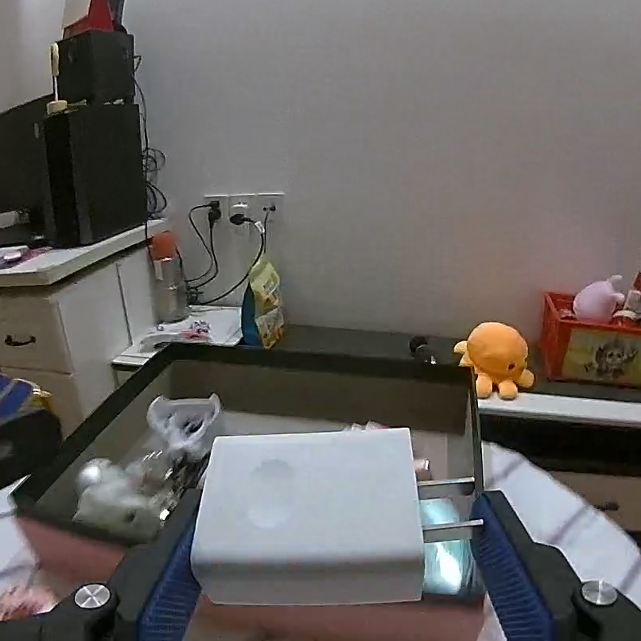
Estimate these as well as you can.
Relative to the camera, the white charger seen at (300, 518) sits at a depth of 4 inches.
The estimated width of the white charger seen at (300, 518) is 2 inches.
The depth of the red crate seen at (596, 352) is 42 inches.
